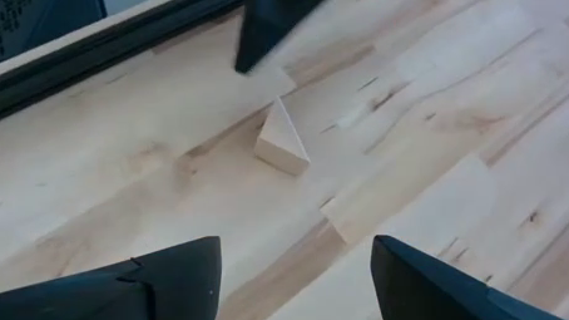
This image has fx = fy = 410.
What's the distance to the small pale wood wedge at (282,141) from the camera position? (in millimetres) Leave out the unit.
296
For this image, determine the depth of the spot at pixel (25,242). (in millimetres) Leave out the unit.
255
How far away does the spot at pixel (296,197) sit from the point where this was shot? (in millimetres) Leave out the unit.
311
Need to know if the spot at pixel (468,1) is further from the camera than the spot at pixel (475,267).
Yes
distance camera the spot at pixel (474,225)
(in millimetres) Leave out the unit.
334
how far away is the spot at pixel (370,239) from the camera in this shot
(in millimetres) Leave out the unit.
309
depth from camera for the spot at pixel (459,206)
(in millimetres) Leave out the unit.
338
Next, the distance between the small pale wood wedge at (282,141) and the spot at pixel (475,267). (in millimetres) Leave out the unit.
179
